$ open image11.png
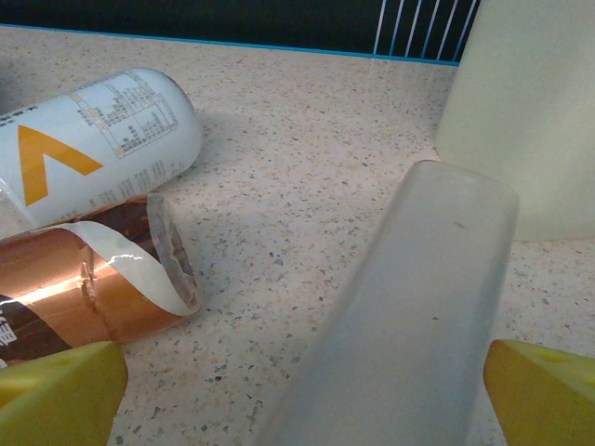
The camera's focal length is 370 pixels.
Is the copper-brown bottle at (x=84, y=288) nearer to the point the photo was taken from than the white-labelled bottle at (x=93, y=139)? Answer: yep
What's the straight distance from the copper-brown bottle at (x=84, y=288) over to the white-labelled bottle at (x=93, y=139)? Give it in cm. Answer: 8.6 centimetres
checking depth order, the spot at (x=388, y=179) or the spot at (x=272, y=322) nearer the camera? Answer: the spot at (x=272, y=322)
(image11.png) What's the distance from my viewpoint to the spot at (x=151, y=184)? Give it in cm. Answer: 20.8 centimetres
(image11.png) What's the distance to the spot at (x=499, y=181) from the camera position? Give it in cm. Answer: 21.1 centimetres
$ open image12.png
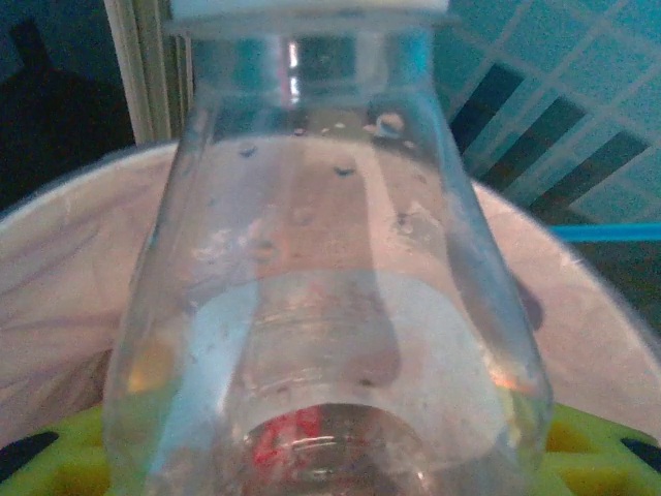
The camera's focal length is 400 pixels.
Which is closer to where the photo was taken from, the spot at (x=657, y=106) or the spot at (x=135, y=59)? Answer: the spot at (x=657, y=106)
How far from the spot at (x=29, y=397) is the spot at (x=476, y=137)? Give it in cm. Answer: 28.5 centimetres
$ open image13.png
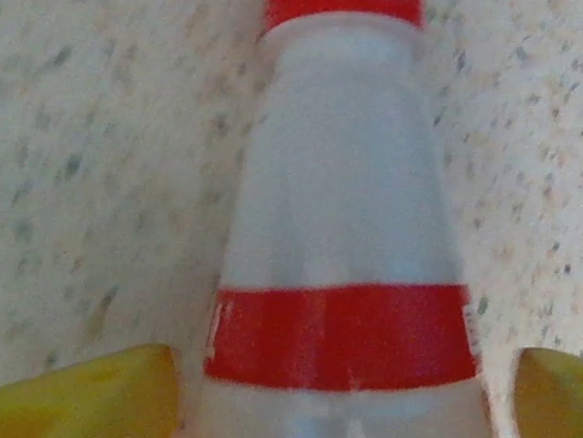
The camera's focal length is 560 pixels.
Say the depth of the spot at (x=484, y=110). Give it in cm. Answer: 13.5 centimetres
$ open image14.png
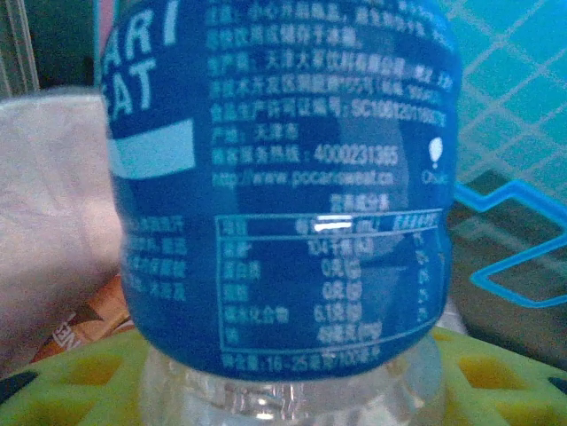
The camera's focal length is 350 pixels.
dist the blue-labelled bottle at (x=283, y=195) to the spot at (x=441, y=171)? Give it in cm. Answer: 3.1 centimetres
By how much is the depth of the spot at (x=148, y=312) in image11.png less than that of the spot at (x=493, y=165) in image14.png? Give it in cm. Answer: 16.6 centimetres
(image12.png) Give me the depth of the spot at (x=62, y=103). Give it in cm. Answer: 25.6 centimetres
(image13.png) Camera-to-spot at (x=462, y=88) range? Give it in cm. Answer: 13.3 centimetres
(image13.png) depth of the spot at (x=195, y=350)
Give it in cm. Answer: 11.4 centimetres
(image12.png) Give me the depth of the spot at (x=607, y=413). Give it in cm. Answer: 16.4 centimetres
